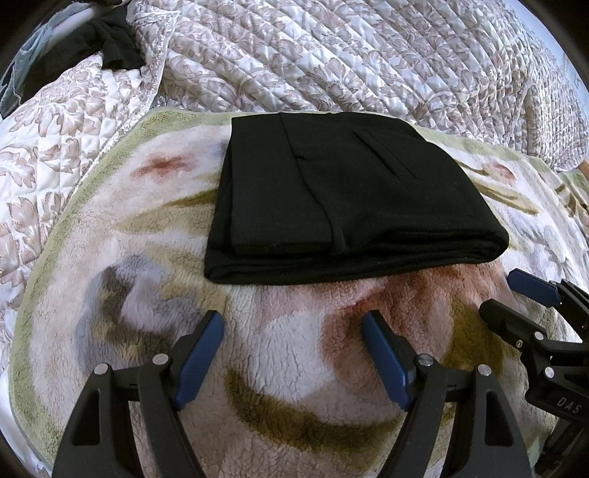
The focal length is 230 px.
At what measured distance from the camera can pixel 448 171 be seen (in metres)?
0.14

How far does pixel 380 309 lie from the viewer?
0.12 metres

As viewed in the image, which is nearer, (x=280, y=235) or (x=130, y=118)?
(x=280, y=235)

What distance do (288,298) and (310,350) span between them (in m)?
0.03

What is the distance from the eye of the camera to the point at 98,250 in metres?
0.12

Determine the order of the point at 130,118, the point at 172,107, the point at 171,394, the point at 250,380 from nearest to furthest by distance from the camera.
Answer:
the point at 171,394 < the point at 250,380 < the point at 130,118 < the point at 172,107

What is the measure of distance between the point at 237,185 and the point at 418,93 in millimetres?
386

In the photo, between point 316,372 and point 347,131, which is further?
point 347,131

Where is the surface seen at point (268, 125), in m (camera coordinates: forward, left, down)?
(0.189, 0.021, -0.119)

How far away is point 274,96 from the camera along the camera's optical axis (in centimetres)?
30.3

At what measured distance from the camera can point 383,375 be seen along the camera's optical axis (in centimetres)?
7.8

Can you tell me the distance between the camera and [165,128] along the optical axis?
0.821ft

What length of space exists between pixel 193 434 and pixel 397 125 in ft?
1.03

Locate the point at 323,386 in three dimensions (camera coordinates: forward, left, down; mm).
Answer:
(91, -15, 63)

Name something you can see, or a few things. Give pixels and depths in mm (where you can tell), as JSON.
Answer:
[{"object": "quilted floral bedspread", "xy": [331, 55]}, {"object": "fleece blanket", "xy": [295, 349], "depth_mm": 104}, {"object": "black pants", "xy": [350, 198], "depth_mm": 129}]

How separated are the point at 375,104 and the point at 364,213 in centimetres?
32.0

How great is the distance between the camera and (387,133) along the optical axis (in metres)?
0.18

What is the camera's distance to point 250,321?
11.4 centimetres
